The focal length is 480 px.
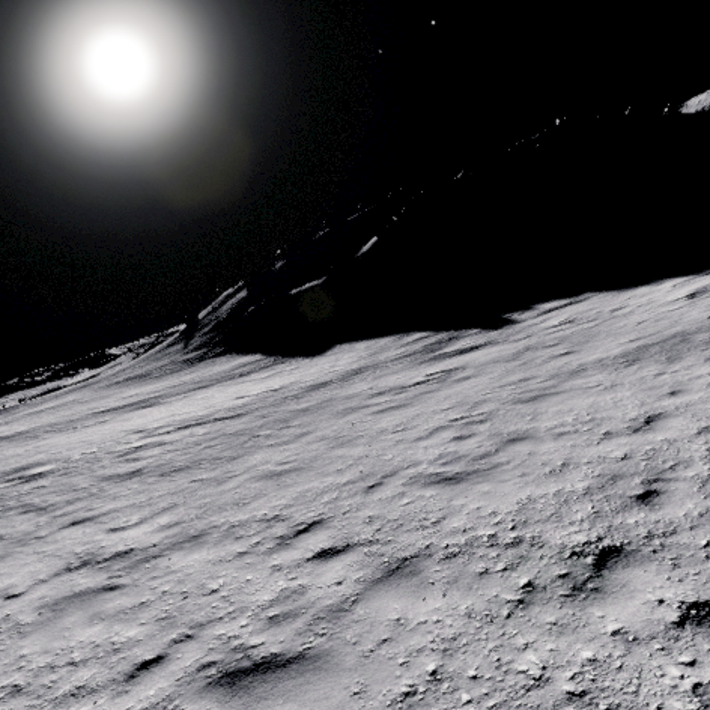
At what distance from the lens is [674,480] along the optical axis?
228 inches

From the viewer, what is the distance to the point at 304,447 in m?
11.8

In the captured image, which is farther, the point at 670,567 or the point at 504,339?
the point at 504,339

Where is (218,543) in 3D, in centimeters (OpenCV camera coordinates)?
(-212, 298, 751)

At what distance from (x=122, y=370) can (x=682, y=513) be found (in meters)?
71.6

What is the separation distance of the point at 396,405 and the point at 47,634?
9337 mm

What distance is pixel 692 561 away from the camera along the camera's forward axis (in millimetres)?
4328

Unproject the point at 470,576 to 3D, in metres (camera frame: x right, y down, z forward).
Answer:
(1.22, 2.36, 4.98)

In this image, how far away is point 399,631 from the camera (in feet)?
14.6

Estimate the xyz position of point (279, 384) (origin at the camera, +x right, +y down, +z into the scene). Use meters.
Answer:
(-3.80, 1.56, 24.32)

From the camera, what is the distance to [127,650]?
532cm

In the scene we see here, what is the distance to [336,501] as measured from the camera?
7946 mm

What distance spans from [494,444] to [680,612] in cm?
488

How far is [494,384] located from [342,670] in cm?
995

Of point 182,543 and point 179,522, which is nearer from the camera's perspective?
point 182,543

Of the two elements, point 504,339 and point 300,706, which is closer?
point 300,706

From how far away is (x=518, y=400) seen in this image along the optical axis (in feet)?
36.0

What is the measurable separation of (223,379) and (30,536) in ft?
77.2

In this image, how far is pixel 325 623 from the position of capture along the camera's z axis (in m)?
4.86

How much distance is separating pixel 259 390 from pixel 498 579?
2016 cm

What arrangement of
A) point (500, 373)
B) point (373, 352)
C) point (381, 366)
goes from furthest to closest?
point (373, 352), point (381, 366), point (500, 373)

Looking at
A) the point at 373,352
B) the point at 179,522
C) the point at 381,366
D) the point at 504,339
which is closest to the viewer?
the point at 179,522

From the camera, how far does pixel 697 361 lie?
10.3 meters
